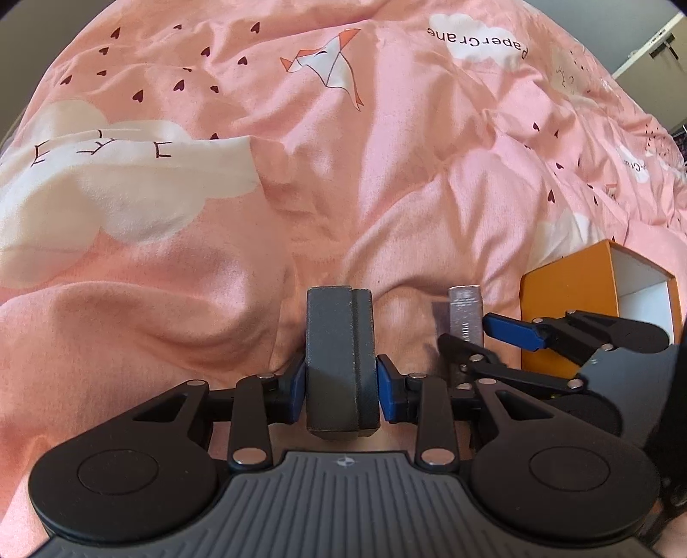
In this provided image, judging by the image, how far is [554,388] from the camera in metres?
0.12

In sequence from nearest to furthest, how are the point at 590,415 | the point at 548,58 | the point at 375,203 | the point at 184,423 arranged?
the point at 184,423, the point at 590,415, the point at 375,203, the point at 548,58

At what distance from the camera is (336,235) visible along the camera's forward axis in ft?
0.79

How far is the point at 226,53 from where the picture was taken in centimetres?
25.0

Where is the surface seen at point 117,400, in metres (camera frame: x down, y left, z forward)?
(0.047, 0.094, 0.103)

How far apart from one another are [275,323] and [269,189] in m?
0.10

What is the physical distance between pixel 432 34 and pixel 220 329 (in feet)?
1.57

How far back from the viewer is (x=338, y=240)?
239 mm

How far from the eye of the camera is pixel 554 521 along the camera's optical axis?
34 mm

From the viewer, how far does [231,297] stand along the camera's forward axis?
0.528 ft

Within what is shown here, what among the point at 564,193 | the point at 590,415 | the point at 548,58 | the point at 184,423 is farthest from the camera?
the point at 548,58

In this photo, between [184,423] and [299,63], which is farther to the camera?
[299,63]

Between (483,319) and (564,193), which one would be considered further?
(564,193)

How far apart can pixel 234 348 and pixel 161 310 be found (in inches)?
1.99

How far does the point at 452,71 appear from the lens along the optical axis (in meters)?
0.32

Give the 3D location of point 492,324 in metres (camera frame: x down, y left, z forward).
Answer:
(0.028, -0.111, 0.220)

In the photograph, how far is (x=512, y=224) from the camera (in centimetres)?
26.6

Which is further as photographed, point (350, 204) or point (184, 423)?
point (350, 204)

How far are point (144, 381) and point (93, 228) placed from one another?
0.08m

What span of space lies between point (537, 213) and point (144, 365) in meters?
0.34

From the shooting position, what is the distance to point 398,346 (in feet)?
0.72

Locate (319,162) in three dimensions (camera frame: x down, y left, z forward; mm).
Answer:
(-96, 19, 235)

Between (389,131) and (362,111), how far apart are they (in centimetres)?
3.6
